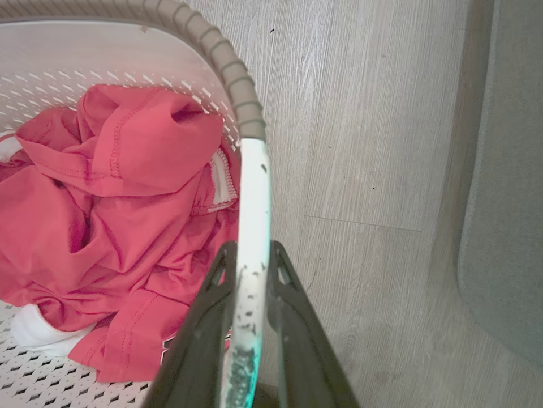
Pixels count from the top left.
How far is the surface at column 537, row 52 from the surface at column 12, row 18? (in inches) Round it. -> 15 inches.
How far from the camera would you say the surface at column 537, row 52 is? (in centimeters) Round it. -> 26 centimeters.
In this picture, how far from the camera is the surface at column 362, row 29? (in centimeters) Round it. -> 46 centimeters.
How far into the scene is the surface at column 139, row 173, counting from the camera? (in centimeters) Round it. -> 16 centimeters.
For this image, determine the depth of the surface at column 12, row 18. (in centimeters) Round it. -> 13 centimeters.
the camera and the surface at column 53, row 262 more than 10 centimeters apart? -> Yes.
